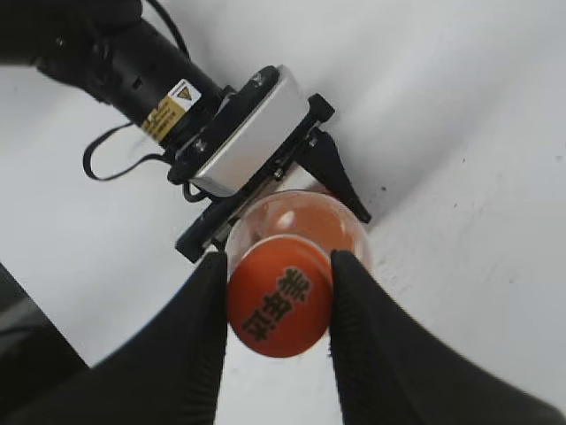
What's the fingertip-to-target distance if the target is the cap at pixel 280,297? 0.8 cm
